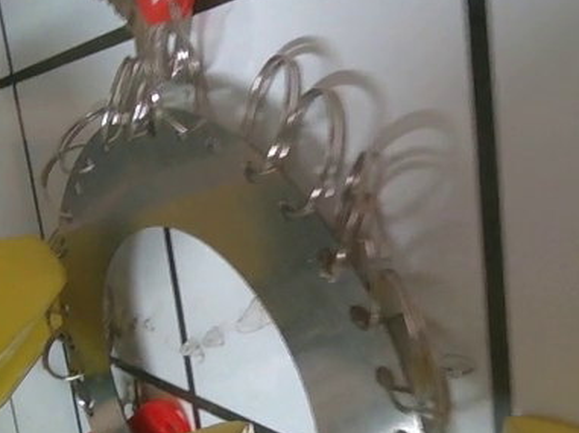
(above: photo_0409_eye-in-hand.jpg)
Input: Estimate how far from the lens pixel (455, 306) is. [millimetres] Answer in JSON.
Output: {"value_mm": 94}
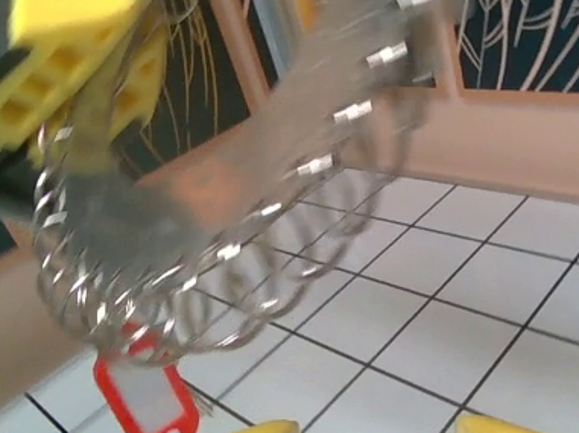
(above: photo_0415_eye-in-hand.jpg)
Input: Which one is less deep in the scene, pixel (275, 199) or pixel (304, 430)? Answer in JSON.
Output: {"value": "pixel (275, 199)"}
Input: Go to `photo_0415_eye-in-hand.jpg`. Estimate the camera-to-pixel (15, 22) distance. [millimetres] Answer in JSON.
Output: {"value_mm": 182}
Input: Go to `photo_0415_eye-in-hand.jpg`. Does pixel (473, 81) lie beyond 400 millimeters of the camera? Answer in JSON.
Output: {"value": true}
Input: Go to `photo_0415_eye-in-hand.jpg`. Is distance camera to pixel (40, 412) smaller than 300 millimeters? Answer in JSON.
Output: {"value": false}
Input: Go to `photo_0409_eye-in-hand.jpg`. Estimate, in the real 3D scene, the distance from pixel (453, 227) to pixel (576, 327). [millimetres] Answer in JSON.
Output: {"value_mm": 24}
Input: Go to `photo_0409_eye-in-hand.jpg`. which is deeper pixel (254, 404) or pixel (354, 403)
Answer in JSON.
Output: {"value": "pixel (254, 404)"}
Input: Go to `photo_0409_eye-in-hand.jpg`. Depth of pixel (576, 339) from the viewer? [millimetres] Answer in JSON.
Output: {"value_mm": 78}
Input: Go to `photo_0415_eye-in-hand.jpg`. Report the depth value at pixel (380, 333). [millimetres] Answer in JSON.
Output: {"value_mm": 553}
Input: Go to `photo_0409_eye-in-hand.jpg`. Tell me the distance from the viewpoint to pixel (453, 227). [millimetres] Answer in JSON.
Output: {"value_mm": 91}
